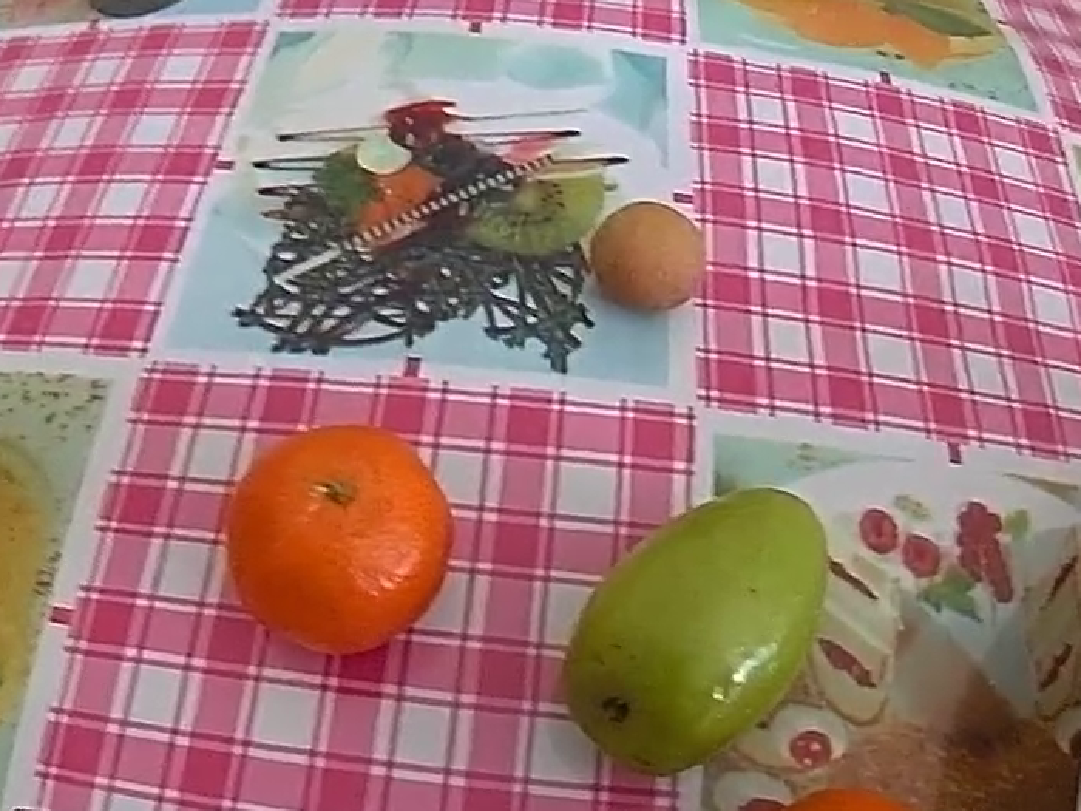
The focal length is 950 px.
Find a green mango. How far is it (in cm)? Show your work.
Position in the image: (697, 627)
Opposite edges: (629, 551), (778, 700)
Span in the image = sqrt((778 - 629)^2 + (700 - 551)^2) = 211 px
True span: about 3.5 cm
Depth = focal length * true span / span in the image = 950 * 3.5 / 211 = 15.8 cm
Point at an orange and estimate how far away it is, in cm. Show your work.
Position in the image: (337, 530)
Opposite edges: (242, 602), (432, 475)
Span in the image = sqrt((432 - 242)^2 + (602 - 475)^2) = 229 px
True span: about 3.9 cm
Depth = focal length * true span / span in the image = 950 * 3.9 / 229 = 16.2 cm
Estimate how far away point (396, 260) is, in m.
0.22
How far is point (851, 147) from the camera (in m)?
0.23
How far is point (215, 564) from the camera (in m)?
0.19
